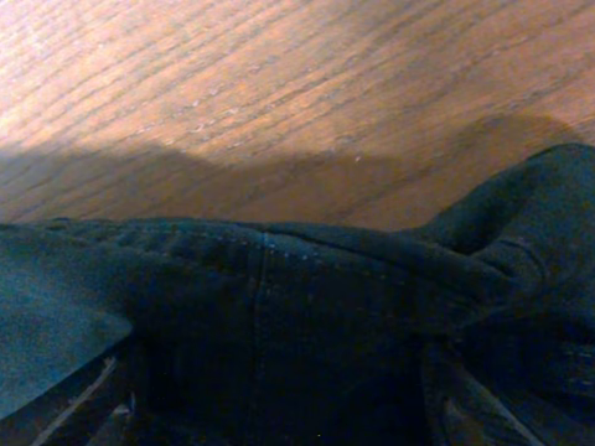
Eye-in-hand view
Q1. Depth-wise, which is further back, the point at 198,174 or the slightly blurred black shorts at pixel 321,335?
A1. the point at 198,174

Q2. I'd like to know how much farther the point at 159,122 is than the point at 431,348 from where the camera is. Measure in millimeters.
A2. approximately 46 mm

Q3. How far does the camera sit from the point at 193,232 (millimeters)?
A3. approximately 105 mm

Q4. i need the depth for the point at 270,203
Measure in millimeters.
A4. approximately 121 mm

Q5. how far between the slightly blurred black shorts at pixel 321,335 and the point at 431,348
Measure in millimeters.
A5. approximately 26 mm

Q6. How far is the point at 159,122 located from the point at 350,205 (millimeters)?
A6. approximately 72 mm

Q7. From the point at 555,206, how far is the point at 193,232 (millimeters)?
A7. approximately 89 mm

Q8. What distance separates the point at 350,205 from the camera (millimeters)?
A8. approximately 115 mm

